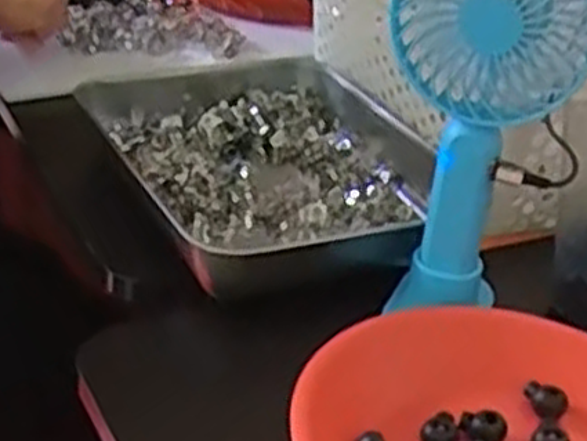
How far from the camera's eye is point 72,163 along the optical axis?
0.73 meters

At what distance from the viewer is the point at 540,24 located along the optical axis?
0.48 meters

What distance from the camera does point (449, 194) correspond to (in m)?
0.53

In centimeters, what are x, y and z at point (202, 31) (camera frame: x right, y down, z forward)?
(-8.0, -16.5, 88.0)

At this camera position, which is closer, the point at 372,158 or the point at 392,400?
the point at 392,400

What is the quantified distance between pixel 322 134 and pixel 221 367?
0.751 feet

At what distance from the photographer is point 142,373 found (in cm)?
54.6

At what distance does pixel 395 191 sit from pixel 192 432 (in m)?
0.22

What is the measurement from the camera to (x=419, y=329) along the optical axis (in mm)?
511

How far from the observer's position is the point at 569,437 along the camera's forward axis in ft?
1.55

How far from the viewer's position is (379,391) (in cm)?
48.2

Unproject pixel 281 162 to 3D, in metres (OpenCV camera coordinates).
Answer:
(-0.009, -0.041, 0.711)

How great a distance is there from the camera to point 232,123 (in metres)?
0.73

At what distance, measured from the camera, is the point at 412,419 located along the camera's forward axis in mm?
479

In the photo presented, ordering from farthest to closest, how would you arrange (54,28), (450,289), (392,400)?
(54,28), (450,289), (392,400)

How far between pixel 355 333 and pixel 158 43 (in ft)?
1.42

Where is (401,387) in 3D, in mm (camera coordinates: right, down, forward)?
(53, 83, 488)

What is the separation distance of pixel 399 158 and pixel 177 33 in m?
0.27

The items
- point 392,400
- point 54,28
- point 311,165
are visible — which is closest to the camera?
point 392,400

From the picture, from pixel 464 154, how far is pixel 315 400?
0.15 meters

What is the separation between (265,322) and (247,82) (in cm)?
24.6

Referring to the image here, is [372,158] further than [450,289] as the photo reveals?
Yes

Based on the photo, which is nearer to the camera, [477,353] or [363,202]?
[477,353]
